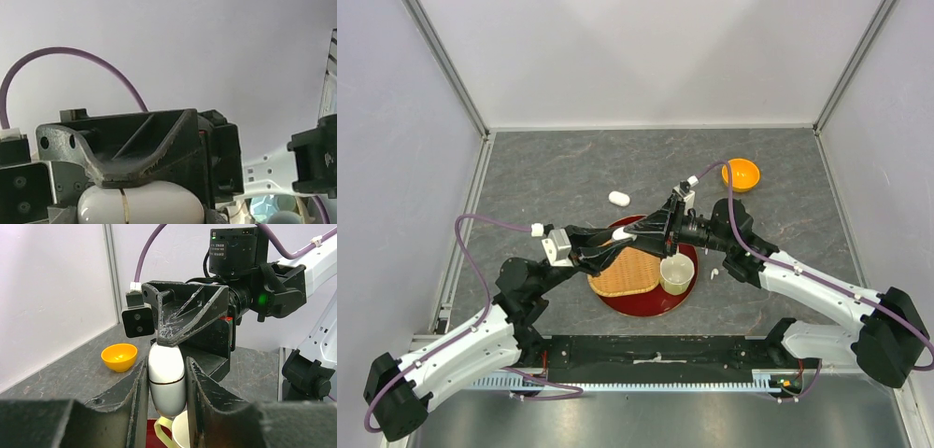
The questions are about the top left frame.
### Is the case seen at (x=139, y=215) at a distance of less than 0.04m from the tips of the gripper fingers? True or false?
true

